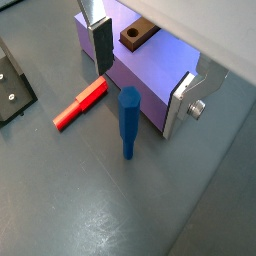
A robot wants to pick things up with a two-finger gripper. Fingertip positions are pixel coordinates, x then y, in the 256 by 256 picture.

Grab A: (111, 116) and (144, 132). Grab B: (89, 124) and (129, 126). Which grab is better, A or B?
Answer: A

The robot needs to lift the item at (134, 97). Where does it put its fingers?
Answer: [[108, 119], [147, 121]]

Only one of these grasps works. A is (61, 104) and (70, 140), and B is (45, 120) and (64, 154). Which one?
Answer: A

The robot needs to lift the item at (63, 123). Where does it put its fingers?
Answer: [[69, 100], [97, 115]]

